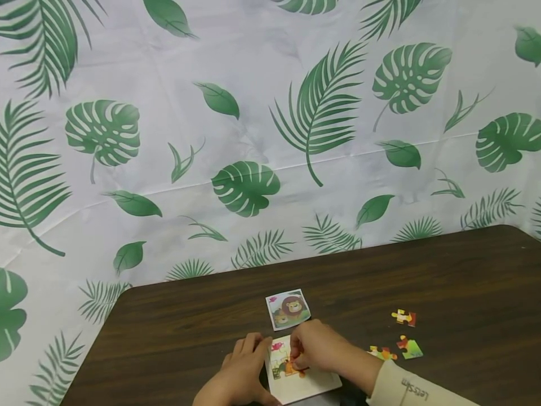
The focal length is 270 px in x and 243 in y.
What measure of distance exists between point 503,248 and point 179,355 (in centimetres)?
75.1

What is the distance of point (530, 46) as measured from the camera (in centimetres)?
49.9

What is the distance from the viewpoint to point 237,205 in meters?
0.620

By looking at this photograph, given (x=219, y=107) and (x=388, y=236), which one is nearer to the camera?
(x=219, y=107)

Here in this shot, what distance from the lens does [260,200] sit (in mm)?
619

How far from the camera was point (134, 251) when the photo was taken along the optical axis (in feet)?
2.103

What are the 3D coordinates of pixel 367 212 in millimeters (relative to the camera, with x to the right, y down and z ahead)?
(238, 25, 649)

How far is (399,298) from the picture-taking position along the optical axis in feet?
1.734

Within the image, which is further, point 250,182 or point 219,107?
point 250,182

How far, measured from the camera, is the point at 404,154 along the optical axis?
59.3cm

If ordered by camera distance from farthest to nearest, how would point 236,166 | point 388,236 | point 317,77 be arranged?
point 388,236
point 236,166
point 317,77

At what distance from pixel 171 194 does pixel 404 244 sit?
23.19 inches

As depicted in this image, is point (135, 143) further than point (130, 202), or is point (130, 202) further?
point (130, 202)

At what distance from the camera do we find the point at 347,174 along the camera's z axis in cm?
60.7

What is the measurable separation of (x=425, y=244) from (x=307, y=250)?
0.992 ft

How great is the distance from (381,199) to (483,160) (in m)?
0.258

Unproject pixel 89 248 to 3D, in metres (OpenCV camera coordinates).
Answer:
(-0.384, 0.107, 0.590)

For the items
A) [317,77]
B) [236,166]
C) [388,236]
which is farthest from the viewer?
[388,236]

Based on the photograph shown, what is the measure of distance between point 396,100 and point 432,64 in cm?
9.1

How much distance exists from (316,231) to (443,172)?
338 millimetres

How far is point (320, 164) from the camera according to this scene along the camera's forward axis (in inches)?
23.27

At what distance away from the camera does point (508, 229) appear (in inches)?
26.53

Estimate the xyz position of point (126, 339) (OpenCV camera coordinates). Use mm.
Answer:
(-283, 298, 541)
